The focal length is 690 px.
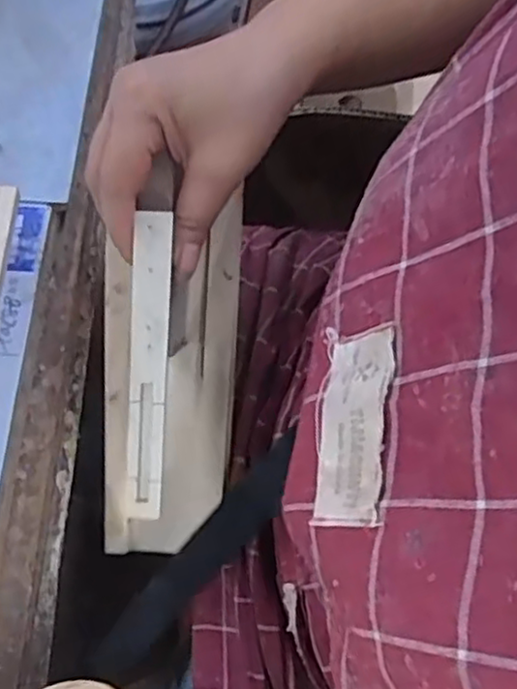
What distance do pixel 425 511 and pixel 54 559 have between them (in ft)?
0.82

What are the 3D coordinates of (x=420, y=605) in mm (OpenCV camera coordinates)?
(43, 72, 185)

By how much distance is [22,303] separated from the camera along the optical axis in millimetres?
396

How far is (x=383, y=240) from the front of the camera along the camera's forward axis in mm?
246

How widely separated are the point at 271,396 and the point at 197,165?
0.16 m

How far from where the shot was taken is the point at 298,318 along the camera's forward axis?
1.486ft

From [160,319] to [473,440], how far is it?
17.9 cm

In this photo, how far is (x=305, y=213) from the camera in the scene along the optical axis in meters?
0.70

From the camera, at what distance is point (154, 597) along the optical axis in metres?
0.35

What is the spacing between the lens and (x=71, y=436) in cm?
40.6

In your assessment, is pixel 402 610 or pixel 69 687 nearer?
pixel 402 610

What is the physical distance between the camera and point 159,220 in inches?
12.74

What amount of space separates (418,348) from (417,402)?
17mm

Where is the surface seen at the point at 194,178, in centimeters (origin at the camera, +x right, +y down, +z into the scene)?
(-3.1, -7.1, 31.9)

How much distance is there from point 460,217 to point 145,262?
0.505 ft

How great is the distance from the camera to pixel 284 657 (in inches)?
13.82

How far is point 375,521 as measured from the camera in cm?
20.8

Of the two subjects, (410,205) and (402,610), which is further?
(410,205)

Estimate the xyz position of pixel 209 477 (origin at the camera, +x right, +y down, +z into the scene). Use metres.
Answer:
(-0.030, 0.082, 0.405)

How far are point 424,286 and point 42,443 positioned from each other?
244mm
